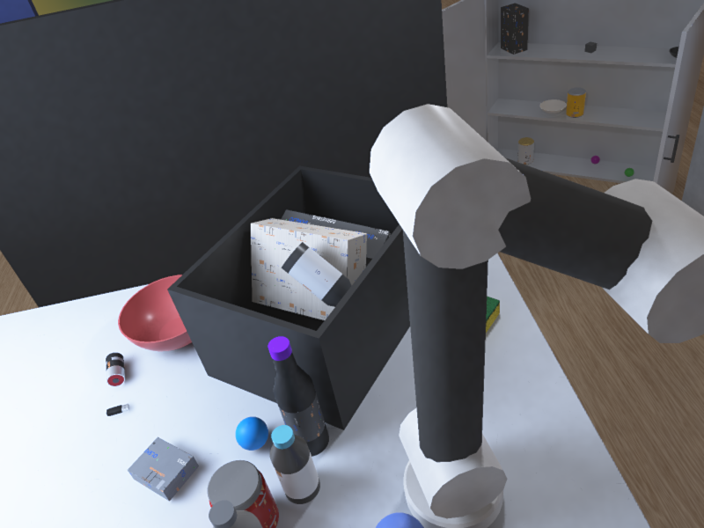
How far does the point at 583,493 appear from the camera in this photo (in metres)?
0.836

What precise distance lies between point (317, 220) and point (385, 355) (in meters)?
0.285

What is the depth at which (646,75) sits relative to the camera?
8.155ft

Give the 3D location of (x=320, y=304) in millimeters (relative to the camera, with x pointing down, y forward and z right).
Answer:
(72, 1045, -55)

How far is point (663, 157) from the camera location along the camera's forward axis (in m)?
2.120

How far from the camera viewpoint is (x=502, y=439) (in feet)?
3.020

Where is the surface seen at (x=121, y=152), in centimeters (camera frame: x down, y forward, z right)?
(-26.7, 142.8, -55.3)

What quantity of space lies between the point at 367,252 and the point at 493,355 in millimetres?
287

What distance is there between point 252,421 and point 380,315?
271 mm

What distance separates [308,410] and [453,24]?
1.975m

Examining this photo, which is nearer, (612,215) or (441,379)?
(612,215)

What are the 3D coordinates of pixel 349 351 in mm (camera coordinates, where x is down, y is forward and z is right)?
(137, 934, -3)

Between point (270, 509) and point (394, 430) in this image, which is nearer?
point (270, 509)

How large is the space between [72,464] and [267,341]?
0.418 meters

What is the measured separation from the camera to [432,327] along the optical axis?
1.990ft

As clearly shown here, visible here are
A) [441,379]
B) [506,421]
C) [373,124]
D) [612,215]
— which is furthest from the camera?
[373,124]

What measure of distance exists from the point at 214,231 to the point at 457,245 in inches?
46.67

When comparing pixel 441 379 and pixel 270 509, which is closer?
pixel 441 379

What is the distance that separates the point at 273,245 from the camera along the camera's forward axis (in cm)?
107.5

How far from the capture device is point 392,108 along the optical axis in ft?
4.789

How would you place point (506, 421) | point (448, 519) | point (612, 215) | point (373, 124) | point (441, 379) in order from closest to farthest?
1. point (612, 215)
2. point (441, 379)
3. point (448, 519)
4. point (506, 421)
5. point (373, 124)

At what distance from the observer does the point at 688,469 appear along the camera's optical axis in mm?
1622

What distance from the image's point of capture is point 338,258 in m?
1.003
